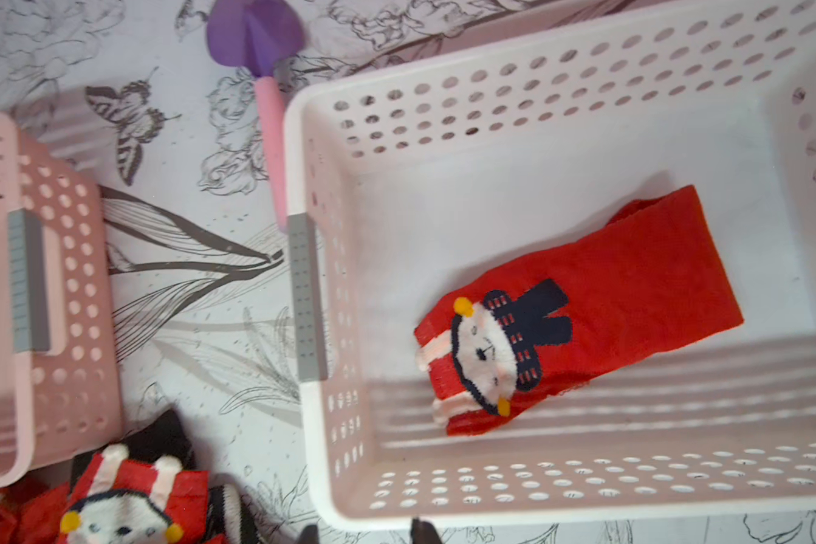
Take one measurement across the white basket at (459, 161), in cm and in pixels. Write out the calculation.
Real span ≈ 21.0 cm
Edge pixels: (619, 15), (648, 515)
Span in the image = √((648 − 619)² + (515 − 15)²) = 501 px
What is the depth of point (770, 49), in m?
0.217
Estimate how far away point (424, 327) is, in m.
0.252
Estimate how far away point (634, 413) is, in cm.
24.2
